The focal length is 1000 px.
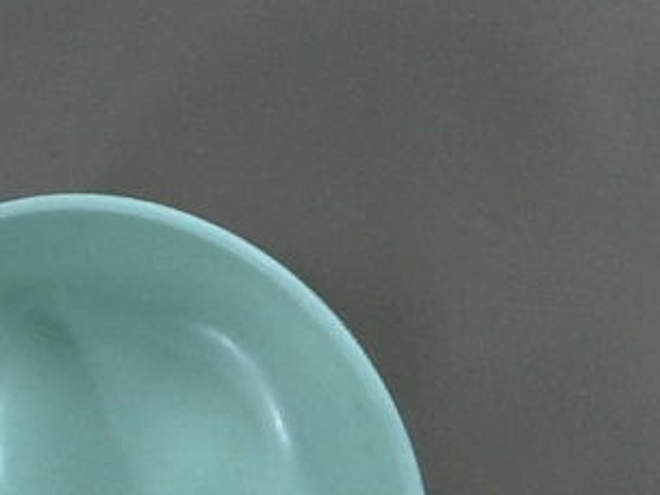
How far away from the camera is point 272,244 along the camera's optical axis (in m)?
0.246

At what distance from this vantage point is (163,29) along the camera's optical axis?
243 millimetres

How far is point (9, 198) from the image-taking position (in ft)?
0.829

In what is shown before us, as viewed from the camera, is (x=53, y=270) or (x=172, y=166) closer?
(x=53, y=270)

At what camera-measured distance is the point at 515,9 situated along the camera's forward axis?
234 mm

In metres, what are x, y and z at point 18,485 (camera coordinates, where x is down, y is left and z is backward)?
(0.059, 0.077, -0.246)

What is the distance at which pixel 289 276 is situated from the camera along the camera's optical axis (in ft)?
0.634

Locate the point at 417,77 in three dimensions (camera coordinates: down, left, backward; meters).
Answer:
(-0.040, -0.021, -0.238)

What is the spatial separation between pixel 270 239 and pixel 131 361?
0.147 ft

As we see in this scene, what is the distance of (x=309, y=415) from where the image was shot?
23.3 centimetres

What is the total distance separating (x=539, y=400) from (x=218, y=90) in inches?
4.14

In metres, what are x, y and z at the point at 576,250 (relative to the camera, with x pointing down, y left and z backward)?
(0.000, -0.056, -0.239)

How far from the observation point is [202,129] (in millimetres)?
245

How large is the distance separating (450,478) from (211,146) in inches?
3.84

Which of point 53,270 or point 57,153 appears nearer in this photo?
point 53,270

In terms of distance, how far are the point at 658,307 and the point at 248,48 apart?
112 mm

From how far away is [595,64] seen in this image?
234 mm

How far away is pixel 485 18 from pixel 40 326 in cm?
12.9

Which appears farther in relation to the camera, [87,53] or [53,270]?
[87,53]

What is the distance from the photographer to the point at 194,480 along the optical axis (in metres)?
0.242

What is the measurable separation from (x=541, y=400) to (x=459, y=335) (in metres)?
0.024
